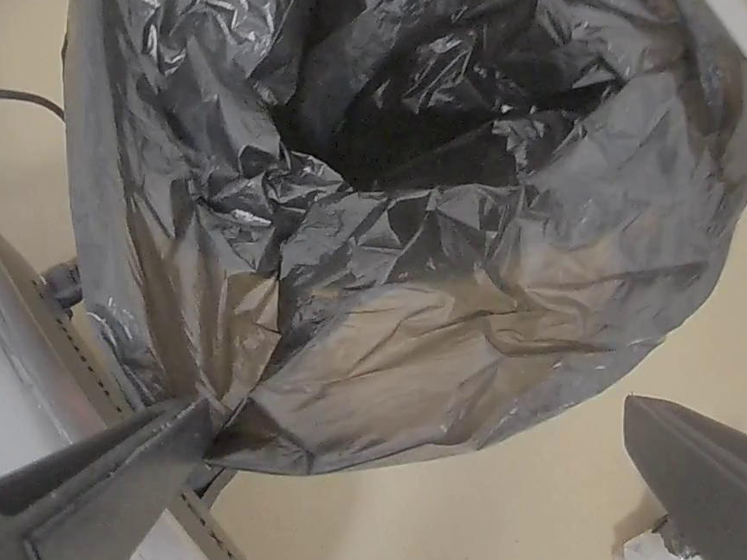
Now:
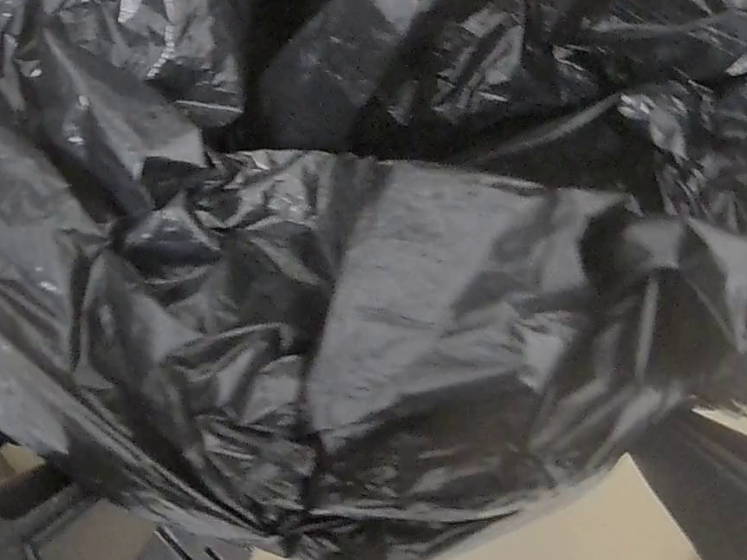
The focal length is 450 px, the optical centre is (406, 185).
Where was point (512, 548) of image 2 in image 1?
[475, 470]
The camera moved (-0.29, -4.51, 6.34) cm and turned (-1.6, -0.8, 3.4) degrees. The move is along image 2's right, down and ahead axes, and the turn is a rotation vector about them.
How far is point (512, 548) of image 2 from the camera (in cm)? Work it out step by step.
Match in image 1: (475, 470)
Lens distortion: too large to triangulate
Estimated depth ≈ 26.7 cm
